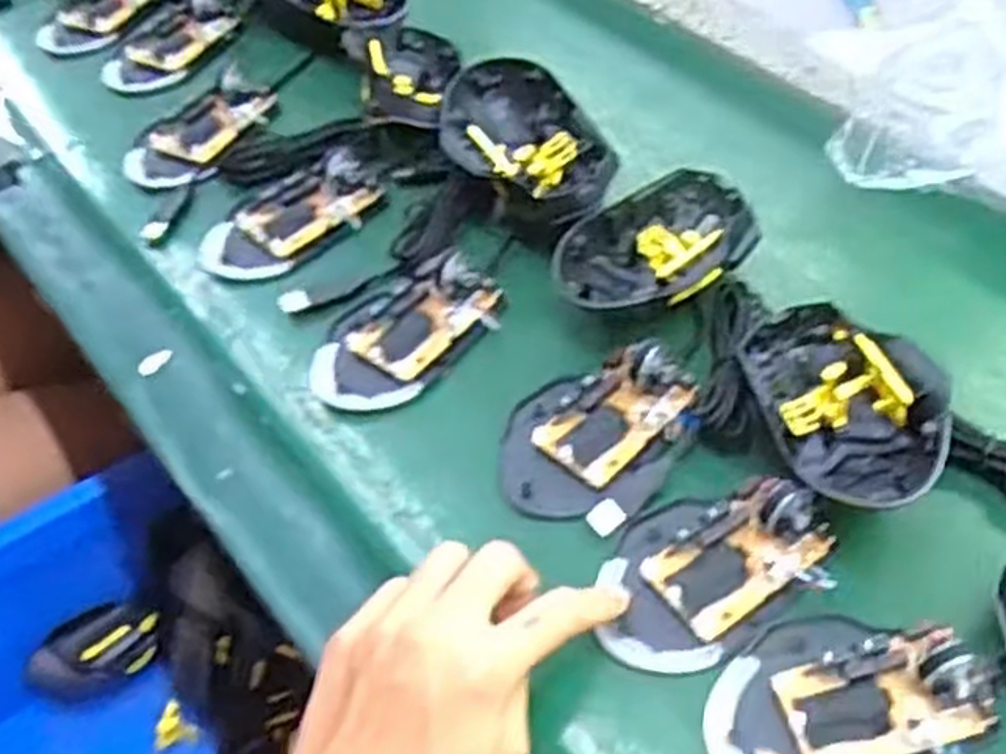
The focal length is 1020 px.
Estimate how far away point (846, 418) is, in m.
0.440
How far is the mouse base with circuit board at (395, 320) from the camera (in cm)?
53.7
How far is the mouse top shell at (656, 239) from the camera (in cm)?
54.8
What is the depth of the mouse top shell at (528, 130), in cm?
58.6
